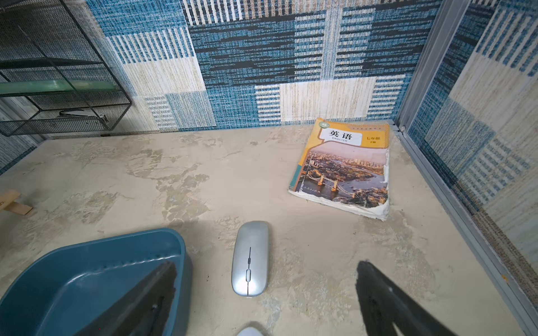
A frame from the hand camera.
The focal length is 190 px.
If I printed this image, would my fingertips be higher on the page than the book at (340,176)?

Nope.

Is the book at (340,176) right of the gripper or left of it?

Right, no doubt.

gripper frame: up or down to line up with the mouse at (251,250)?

It's down in the gripper's frame.

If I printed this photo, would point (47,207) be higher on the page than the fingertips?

Yep.

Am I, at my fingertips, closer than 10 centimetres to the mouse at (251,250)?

Nope

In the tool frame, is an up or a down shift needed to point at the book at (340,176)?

Go down.

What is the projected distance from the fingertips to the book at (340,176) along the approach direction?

Roughly 11.4 inches ahead of the tips.

